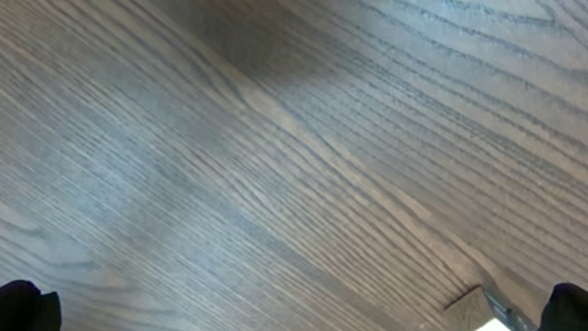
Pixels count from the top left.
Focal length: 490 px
Measure the point at (x=344, y=111) to the point at (x=572, y=17), straight line. (Unit: centimetres) Leave out the unit.
=> 12.3
depth of the point at (x=344, y=111)
(Unit: centimetres) Leave out the unit.
=> 26.5
If I'm looking through this camera, how far away is the point at (x=572, y=17)? (Unit: centimetres) Leave out the unit.
=> 24.1
Give the depth of the point at (x=384, y=183) relative to the camera. (Unit: centimetres) Leave out the unit.
=> 28.4
please estimate depth for the point at (x=510, y=256)
(Unit: centimetres) Leave out the unit.
=> 30.5
What is the depth value of the point at (x=56, y=87)? (Unit: centimetres) Leave out the unit.
=> 26.2
What distance separates the point at (x=510, y=256) from the point at (x=384, y=183)? (Unit: centimetres) Leave out the unit.
=> 9.5
depth of the point at (x=230, y=186)
(Unit: centimetres) Leave out the unit.
=> 28.7
